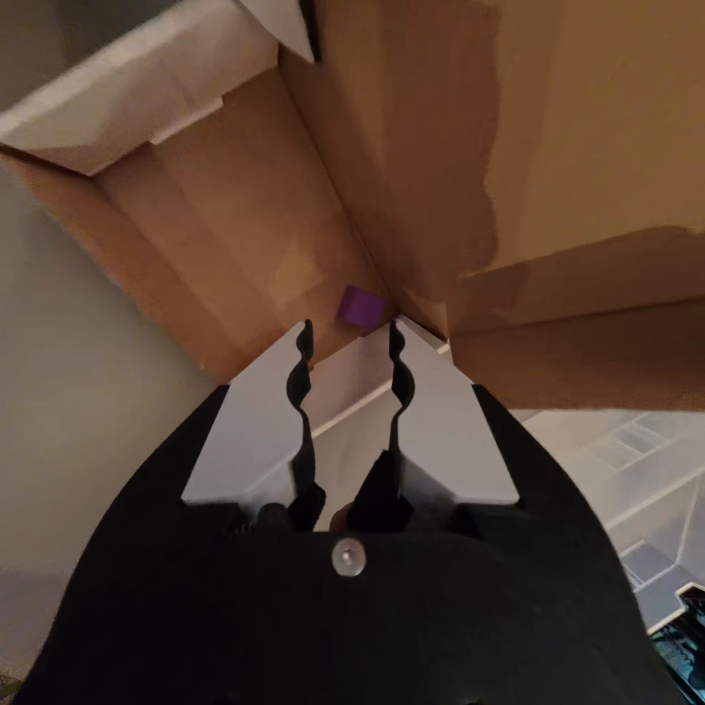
How much distance lies between the purple cube at 361,306 and the spot at 360,472, point to point, in centimeters? Reply in plain English. -> In the real scene, the purple cube at 361,306 and the spot at 360,472 are separated by 14.4cm, point to point.
Camera-to-purple cube at 361,306 range, in centimeters? Reply in plain English. -> Along the camera's viewing axis, the purple cube at 361,306 is 17.0cm out.
Estimate the true distance between the spot at 148,228 and the spot at 283,324. In centimeters, please. Reply in plain English. -> As the crow flies, the spot at 148,228 to the spot at 283,324 is 8.2cm.
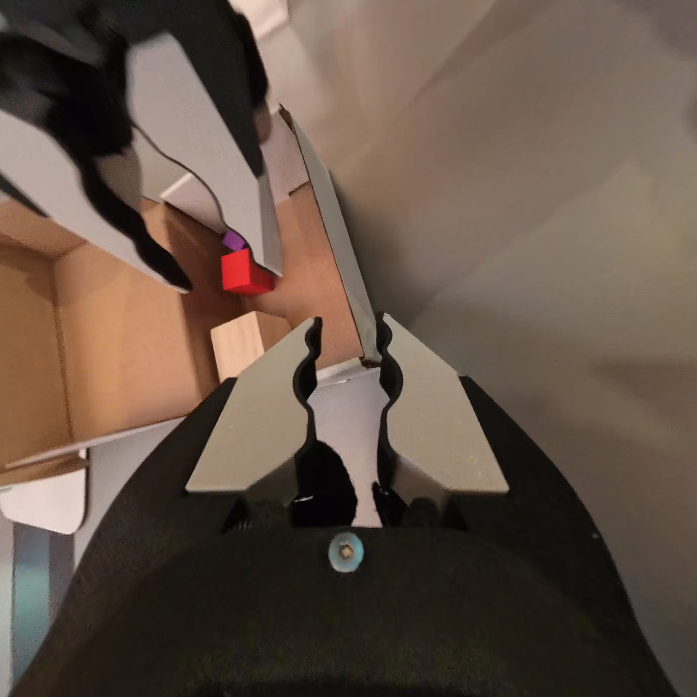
How much distance lies between the spot at 566,153 and the red cube at 241,271, point to point, in centimeters? Reply in plain English. -> In the real scene, the spot at 566,153 and the red cube at 241,271 are separated by 20.6cm, point to point.
Camera-to-spot at 566,153 range, in centimeters? Reply in plain English. -> Along the camera's viewing axis, the spot at 566,153 is 16.0cm out.
Estimate the true distance between the spot at 602,96 and the spot at 100,510. In centimeters, please. Reply in plain English. -> As the crow flies, the spot at 602,96 to the spot at 100,510 is 49.5cm.
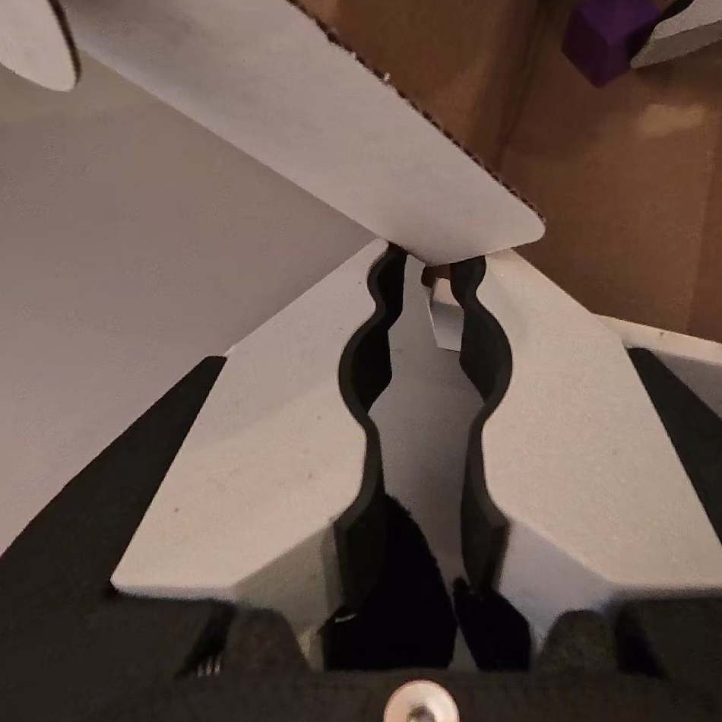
How much distance lies between the spot at 281,419 and the spot at 603,498, point to point, in centimeters? Reply in plain English. -> In the real scene, the spot at 281,419 and the spot at 603,498 are separated by 4.2cm, point to point.
Camera-to-spot at 130,530 range, in centimeters? Reply in plain English. -> Along the camera's viewing axis, the spot at 130,530 is 7.4cm out.
Estimate the true distance between the spot at 563,639 and the spot at 606,378. In centimeters, please. Reply in plain English. -> As the crow flies, the spot at 563,639 to the spot at 606,378 is 4.1cm.
